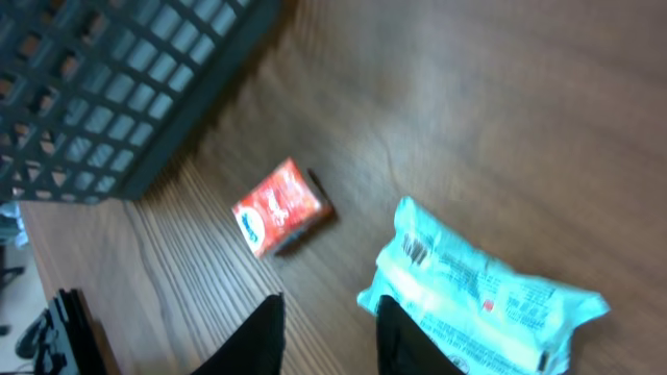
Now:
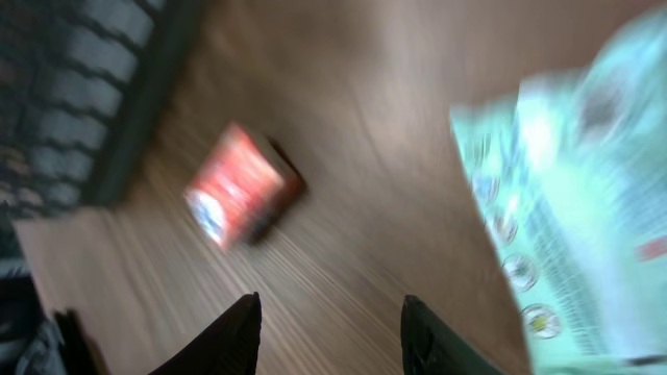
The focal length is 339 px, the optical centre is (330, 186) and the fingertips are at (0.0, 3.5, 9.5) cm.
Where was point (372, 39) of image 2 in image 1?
[406, 103]
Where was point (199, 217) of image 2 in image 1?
[241, 226]
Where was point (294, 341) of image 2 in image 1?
[309, 341]
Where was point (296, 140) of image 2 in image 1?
[332, 175]
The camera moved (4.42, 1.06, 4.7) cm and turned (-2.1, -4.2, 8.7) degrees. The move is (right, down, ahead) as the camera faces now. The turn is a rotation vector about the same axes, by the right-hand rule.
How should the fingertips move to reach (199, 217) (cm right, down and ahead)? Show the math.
Match in image 1: (241, 226)
Lens distortion: small
Without the rotation = (241, 226) rotated by (2.1, 4.2, -8.7) degrees = (273, 224)
Parallax in x = 273 - 199 = 74 px
Pixels from centre = 273 - 330 = -57 px
Depth = (focal length * move right - pixels from centre * move ahead) / parallax = (339 * 4.42 - (-57) * 4.7) / 74 = (1498.38 - (-267.9)) / 74 = 1766.28 / 74 = 23.9 cm
Right of the camera = (x - centre x) * depth / focal length = (199 - 330) * 23.9 / 339 = -9.2 cm
Down from the camera = (y - centre y) * depth / focal length = (217 - 186) * 23.9 / 339 = 2.2 cm
Offset = (right, down, depth) - fingertips = (-9.2, 2.2, 23.9) - (0.0, 3.5, 9.5) = (-9.2, -1.3, 14.4) cm
Would closing now pinch that exact spot? no
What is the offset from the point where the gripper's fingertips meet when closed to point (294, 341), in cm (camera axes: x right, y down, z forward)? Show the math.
Match in image 1: (309, 341)
Lens distortion: small
Without the rotation = (309, 341) rotated by (2.1, 4.2, -8.7) degrees = (356, 326)
Parallax in x = 356 - 294 = 62 px
Pixels from centre = 356 - 330 = 26 px
Depth = (focal length * move right - pixels from centre * move ahead) / parallax = (339 * 4.42 - 26 * 4.7) / 62 = (1498.38 - 122.2) / 62 = 1376.18 / 62 = 22.2 cm
Right of the camera = (x - centre x) * depth / focal length = (294 - 330) * 22.2 / 339 = -2.4 cm
Down from the camera = (y - centre y) * depth / focal length = (341 - 186) * 22.2 / 339 = 10.2 cm
Offset = (right, down, depth) - fingertips = (-2.4, 10.2, 22.2) - (0.0, 3.5, 9.5) = (-2.4, 6.7, 12.7) cm
Would closing now pinch that exact spot? no
